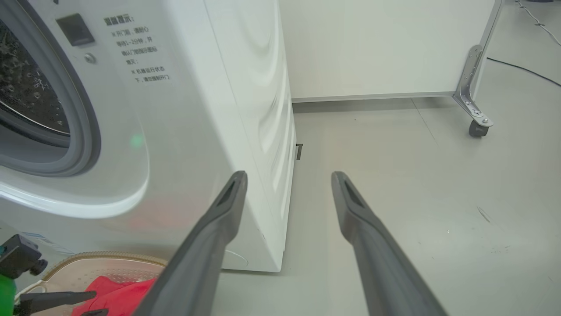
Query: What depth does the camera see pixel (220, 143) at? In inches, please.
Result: 8.5
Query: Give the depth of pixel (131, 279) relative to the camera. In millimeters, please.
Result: 443
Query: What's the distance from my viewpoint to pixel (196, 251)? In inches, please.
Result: 2.7
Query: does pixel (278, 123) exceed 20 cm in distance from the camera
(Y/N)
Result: Y
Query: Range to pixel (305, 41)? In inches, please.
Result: 28.7
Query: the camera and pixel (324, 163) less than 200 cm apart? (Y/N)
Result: Y
